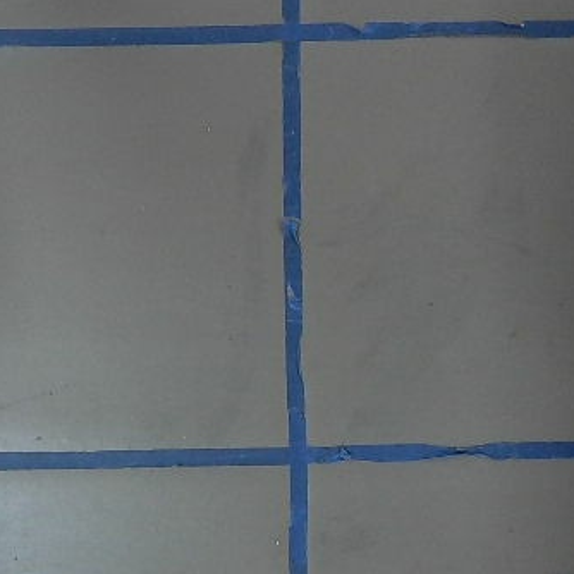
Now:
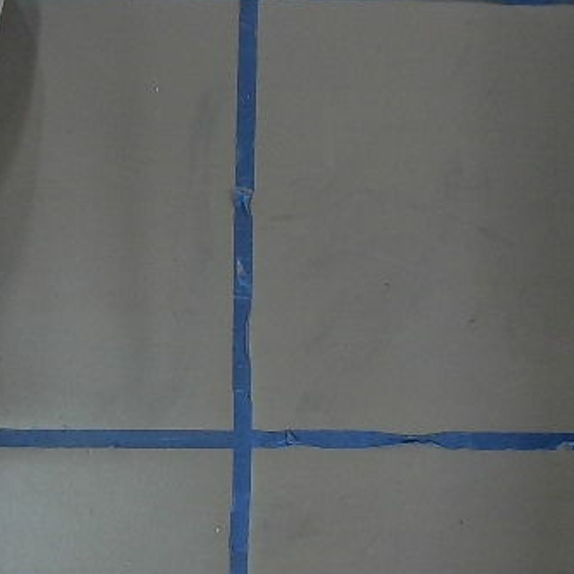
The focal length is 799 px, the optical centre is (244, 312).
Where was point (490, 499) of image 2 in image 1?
[538, 507]
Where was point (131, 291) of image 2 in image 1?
[189, 317]
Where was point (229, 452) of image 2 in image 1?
[286, 469]
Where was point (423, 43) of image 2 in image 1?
[456, 77]
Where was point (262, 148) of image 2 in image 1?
[307, 180]
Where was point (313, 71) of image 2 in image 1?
[353, 106]
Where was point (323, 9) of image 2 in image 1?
[361, 49]
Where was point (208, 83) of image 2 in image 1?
[256, 121]
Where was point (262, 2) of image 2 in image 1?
[303, 45]
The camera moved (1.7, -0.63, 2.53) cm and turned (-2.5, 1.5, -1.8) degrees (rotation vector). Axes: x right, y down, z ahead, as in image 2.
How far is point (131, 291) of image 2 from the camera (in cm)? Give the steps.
Same point in image 1: (189, 317)
Lens distortion: small
With the camera's turn undone = (189, 317) rotated by (2.5, -1.5, 1.8) degrees = (168, 280)
Disparity in x = 168 - 131 = 37 px
Pixels from centre = 168 - 244 = -76 px
Depth = (focal length * move right - pixels from centre * move ahead) / disparity = (799 * 1.7 - (-76) * 2.53) / 37 = (1358.3 - (-192.28)) / 37 = 1550.58 / 37 = 41.9 cm
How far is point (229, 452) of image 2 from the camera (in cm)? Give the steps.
Same point in image 1: (286, 469)
Lens distortion: small
With the camera's turn undone = (286, 469) rotated by (2.5, -1.5, 1.8) degrees = (260, 434)
Disparity in x = 260 - 229 = 31 px
Pixels from centre = 260 - 244 = 16 px
Depth = (focal length * move right - pixels from centre * move ahead) / disparity = (799 * 1.7 - 16 * 2.53) / 31 = (1358.3 - 40.48) / 31 = 1317.82 / 31 = 42.5 cm
